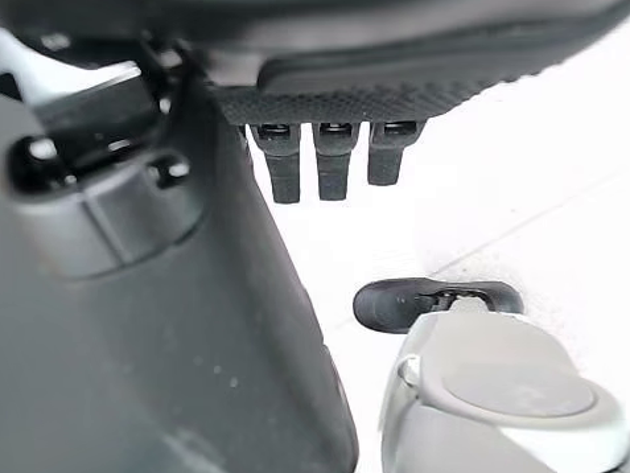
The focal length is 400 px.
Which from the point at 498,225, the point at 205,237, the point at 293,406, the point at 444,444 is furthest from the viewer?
the point at 498,225

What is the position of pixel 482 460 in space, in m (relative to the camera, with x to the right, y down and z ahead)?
(0.050, 0.068, 0.124)

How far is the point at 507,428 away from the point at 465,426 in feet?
0.045

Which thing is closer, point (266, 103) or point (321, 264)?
point (266, 103)

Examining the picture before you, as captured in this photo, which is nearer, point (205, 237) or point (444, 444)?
point (205, 237)

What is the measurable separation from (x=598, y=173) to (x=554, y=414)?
38.7 cm

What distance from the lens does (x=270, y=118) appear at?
8.2cm

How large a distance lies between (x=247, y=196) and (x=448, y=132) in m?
0.459

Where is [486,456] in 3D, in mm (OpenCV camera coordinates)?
(52, 68, 125)

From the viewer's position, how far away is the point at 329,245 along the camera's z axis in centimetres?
50.6

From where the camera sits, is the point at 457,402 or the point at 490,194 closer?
the point at 457,402

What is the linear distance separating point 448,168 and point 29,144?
47.1 cm

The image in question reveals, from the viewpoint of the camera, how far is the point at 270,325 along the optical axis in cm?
7.0

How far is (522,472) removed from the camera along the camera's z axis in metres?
0.115

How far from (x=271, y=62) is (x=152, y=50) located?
0.053 ft

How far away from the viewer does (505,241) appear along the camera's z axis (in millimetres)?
460

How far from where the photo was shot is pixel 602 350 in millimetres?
438

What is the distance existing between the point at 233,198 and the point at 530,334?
0.683 ft

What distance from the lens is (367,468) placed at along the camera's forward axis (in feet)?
1.582

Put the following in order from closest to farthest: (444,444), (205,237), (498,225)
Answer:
(205,237)
(444,444)
(498,225)

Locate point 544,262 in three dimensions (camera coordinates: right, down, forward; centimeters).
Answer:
(24.8, 2.8, 45.1)

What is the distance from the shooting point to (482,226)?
465 millimetres

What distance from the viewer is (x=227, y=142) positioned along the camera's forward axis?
0.062 metres
